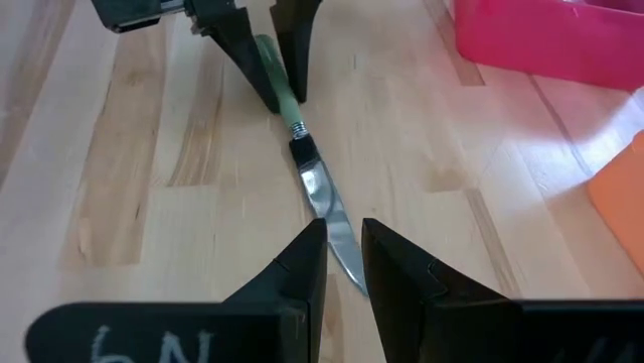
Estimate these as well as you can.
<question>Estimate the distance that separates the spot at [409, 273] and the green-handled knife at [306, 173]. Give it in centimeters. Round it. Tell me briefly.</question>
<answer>Best guess: 15 cm.</answer>
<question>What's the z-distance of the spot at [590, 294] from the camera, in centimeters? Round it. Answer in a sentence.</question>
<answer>The spot at [590, 294] sits about 20 cm away.</answer>
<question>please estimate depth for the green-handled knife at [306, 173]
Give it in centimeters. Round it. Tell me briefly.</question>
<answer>Roughly 22 cm from the viewpoint.</answer>
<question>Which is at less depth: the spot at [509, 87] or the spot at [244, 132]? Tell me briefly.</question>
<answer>The spot at [244, 132], by the look of it.</answer>
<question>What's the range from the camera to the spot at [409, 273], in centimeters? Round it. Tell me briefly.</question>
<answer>Around 7 cm.</answer>
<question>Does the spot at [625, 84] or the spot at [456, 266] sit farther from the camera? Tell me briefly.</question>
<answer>Looks like the spot at [625, 84].</answer>
